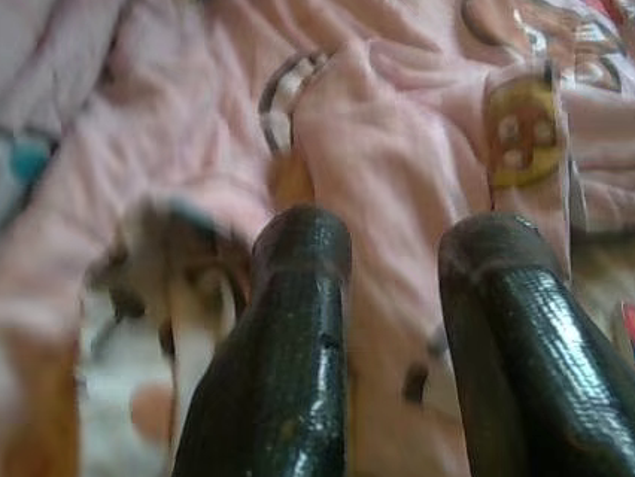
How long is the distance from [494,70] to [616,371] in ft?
1.173

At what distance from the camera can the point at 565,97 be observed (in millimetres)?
408

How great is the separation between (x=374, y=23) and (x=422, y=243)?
1.031 feet

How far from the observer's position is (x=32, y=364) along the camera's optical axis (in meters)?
0.291

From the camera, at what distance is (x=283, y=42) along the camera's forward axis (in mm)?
533

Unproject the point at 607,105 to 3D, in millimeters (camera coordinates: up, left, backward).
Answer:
(96, -209, -412)

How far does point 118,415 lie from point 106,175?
16.3cm

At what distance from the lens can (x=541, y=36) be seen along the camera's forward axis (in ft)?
1.967

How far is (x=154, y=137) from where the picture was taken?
0.410 metres

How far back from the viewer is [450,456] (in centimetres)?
28.6

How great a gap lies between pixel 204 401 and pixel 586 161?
1.291ft

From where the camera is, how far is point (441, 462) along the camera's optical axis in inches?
11.28

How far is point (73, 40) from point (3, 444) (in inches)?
11.85

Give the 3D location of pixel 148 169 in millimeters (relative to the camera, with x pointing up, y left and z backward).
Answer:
(45, 108, -387)

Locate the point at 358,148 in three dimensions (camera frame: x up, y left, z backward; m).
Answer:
(0.052, -0.023, -0.337)

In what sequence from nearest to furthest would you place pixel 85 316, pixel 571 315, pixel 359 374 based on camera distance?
pixel 571 315 < pixel 85 316 < pixel 359 374

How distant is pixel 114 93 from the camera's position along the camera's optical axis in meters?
0.437

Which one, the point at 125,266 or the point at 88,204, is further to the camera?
the point at 88,204

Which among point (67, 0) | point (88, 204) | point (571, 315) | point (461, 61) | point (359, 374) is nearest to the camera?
point (571, 315)

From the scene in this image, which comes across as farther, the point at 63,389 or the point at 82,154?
the point at 82,154

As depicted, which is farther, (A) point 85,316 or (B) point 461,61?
(B) point 461,61

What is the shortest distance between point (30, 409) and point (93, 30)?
30.8cm

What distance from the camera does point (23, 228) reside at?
0.334 m
